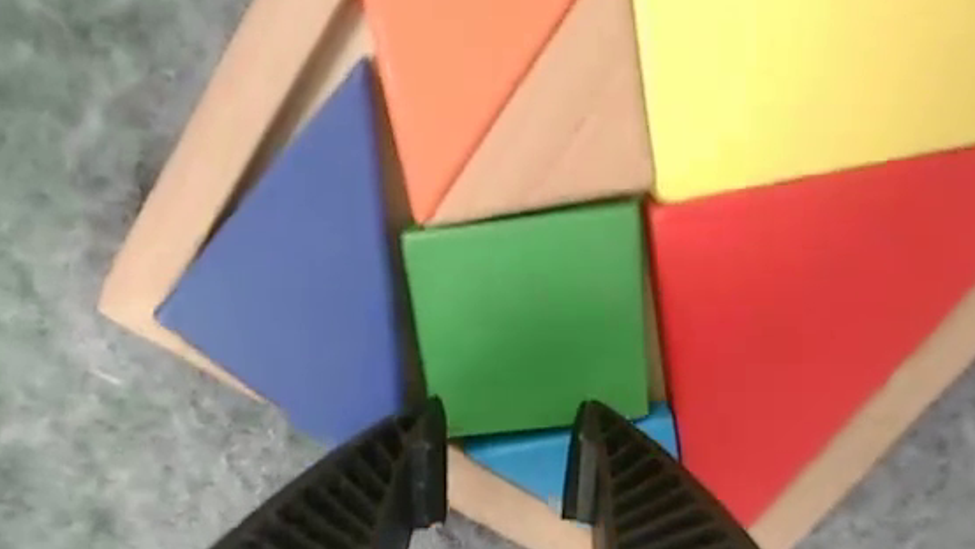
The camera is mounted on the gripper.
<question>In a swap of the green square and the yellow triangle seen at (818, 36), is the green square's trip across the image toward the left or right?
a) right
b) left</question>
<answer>a</answer>
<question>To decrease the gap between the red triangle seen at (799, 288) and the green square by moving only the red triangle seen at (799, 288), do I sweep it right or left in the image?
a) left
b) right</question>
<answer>a</answer>
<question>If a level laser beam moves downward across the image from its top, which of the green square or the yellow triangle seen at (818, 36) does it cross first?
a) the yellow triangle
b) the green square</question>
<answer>a</answer>
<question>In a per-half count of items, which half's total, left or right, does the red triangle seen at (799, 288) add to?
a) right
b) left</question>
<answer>a</answer>
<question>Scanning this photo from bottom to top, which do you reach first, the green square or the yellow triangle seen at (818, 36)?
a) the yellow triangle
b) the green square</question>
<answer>b</answer>
